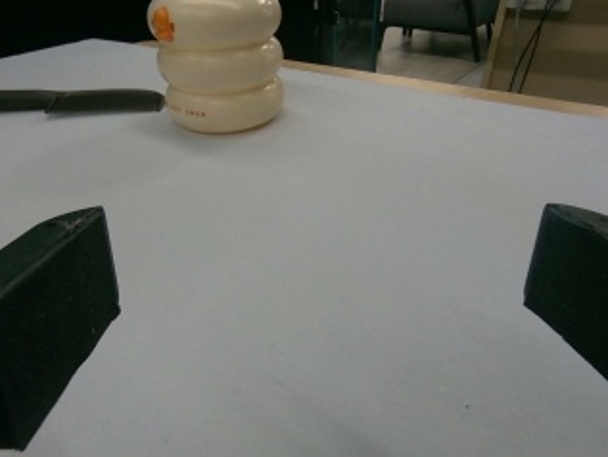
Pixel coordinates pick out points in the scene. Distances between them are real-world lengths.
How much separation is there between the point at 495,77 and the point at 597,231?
1.56 metres

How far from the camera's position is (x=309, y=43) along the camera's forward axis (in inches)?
62.55

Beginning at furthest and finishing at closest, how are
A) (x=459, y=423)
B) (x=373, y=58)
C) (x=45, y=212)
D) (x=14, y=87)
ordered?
(x=373, y=58)
(x=14, y=87)
(x=45, y=212)
(x=459, y=423)

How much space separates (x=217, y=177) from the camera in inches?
11.16

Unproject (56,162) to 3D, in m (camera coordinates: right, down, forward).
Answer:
(-0.188, -0.050, 0.309)

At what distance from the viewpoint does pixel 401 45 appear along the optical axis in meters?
3.52

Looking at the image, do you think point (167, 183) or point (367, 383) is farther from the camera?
point (167, 183)

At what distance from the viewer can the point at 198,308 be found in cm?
18.6

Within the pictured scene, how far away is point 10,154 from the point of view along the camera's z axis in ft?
1.05

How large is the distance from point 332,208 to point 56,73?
455mm

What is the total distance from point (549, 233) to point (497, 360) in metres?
0.09

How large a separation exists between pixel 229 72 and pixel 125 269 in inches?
6.88

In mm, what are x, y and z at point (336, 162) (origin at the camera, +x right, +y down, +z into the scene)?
(23, -47, 297)

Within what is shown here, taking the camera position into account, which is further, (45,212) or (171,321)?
(45,212)

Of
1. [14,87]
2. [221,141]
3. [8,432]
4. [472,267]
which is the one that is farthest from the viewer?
[14,87]

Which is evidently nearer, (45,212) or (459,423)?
(459,423)

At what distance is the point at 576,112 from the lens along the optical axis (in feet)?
1.34

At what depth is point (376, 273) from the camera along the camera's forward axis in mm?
201

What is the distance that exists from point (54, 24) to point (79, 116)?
1.06 metres

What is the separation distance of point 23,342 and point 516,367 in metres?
0.16

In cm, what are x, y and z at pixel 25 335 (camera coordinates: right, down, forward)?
(-4.2, 1.6, 6.2)

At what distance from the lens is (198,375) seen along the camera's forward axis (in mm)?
157

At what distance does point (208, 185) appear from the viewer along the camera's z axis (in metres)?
0.28
